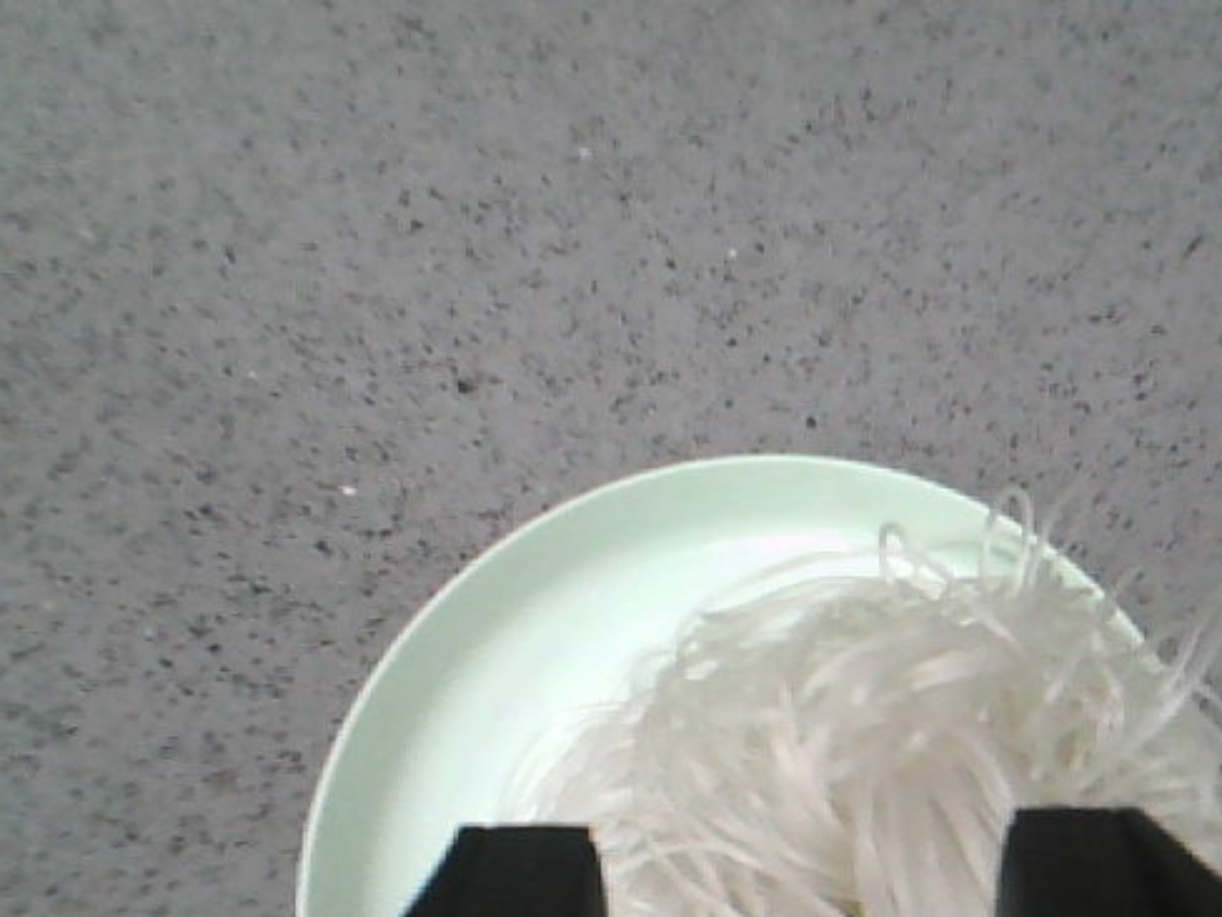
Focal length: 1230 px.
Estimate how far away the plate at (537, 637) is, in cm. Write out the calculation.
Actual span ≈ 14.2 cm
Edge pixels: (304, 847), (868, 465)
Apparent span = √((868 − 304)² + (847 − 465)²) = 681 px
Distance from the camera = focal length × actual span / apparent span = 1230 × 14.2 / 681 = 25.6 cm
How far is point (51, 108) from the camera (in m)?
0.369
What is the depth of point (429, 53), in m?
0.375
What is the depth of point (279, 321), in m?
0.330
